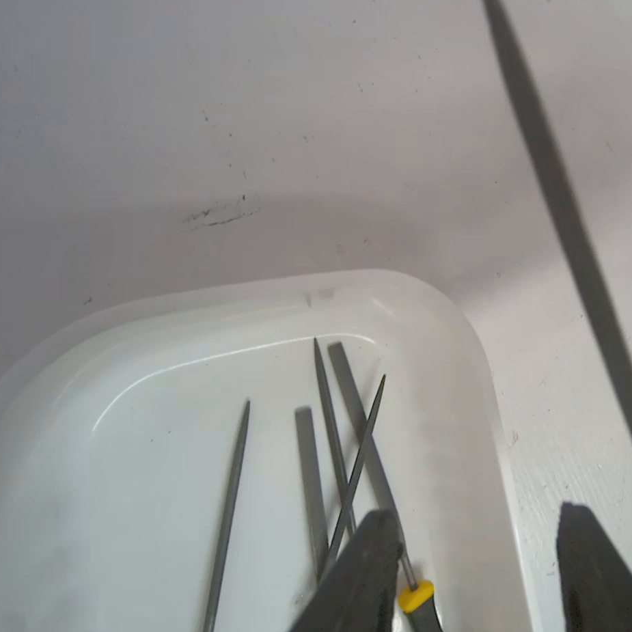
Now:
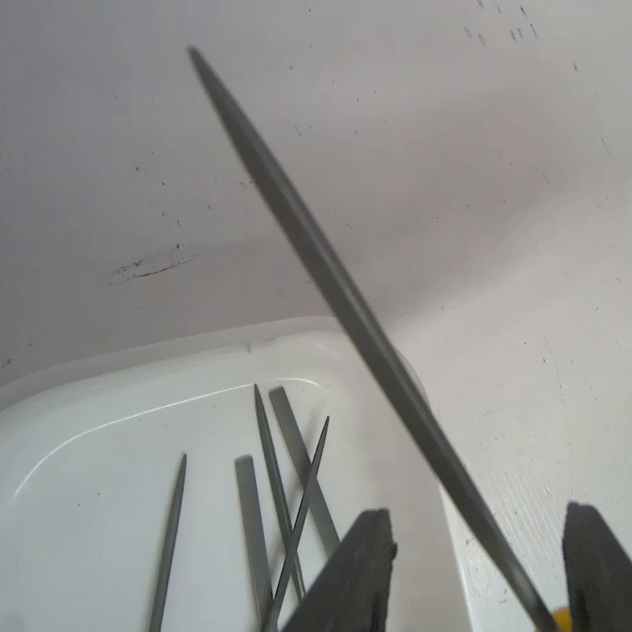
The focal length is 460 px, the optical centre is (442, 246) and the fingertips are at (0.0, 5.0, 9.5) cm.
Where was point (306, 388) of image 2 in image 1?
[363, 345]
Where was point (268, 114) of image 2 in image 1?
[335, 70]
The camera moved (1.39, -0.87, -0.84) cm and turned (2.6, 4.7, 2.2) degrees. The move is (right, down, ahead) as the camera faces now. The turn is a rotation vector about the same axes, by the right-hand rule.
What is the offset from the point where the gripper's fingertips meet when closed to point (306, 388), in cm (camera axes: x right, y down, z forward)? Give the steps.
Same point in image 1: (363, 345)
Lens distortion: small
Corrected for the turn = (363, 345) rotated by (-2.6, -4.7, -2.2) degrees = (327, 373)
Shift in x = 327 − 306 = 21 px
Pixels from centre = 327 − 442 = -115 px
Depth = (focal length × move right − pixels from centre × move ahead) / shift = (460 × 1.39 − (-115) × (-0.84)) / 21 = (639.4 − 96.6) / 21 = 542.8 / 21 = 25.8 cm
Right of the camera ≈ -7.7 cm
Down from the camera ≈ 7.5 cm
From the fingertips = (right, down, depth) − fingertips = (-7.7, 7.5, 25.8) − (0.0, 5.0, 9.5) = (-7.7, 2.5, 16.3) cm
Between the fingers? no
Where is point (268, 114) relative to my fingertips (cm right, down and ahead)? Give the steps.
Same point in image 1: (335, 70)
Lens distortion: small, but non-square pixels can throw off triangulation
Depth ≈ 28.5 cm
Right of the camera ≈ -10.8 cm
Down from the camera ≈ -7.7 cm
From the fingertips = (right, down, depth) − fingertips = (-10.8, -7.7, 28.5) − (0.0, 5.0, 9.5) = (-10.8, -12.7, 19.0) cm
Between the fingers? no
